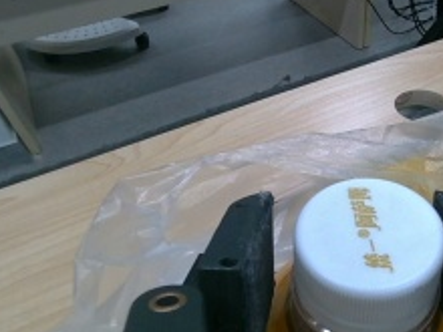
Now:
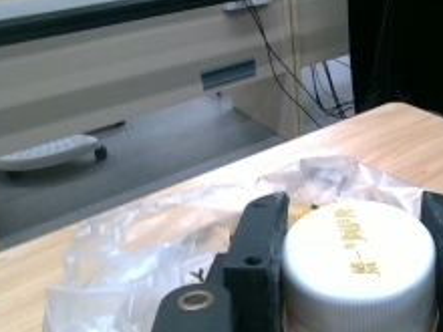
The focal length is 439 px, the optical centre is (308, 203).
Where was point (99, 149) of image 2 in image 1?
[140, 37]
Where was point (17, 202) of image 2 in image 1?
[54, 89]
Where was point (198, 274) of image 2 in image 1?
hidden
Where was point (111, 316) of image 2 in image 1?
out of view
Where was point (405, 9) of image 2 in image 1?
out of view
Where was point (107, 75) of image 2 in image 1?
out of view
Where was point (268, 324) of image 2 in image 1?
on the gripper
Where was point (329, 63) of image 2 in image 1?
out of view
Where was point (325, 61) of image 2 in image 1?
out of view
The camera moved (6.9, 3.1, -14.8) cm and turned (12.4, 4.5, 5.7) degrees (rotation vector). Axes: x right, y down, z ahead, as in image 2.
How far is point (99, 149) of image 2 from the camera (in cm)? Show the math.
In image 1: (140, 37)
Lens distortion: small
Without the rotation = (140, 37) rotated by (-12.4, -4.5, -5.7) degrees = (98, 153)
Disparity in y = 153 − 149 = 4 px, too small to triangulate
Depth ≈ 189.8 cm
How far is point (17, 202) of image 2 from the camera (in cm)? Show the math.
In image 1: (54, 89)
Lens distortion: small
Without the rotation = (54, 89) rotated by (-12.4, -4.5, -5.7) degrees = (8, 211)
Disparity in x = 8 − 17 = -9 px, too small to triangulate
Depth ≈ 166.5 cm
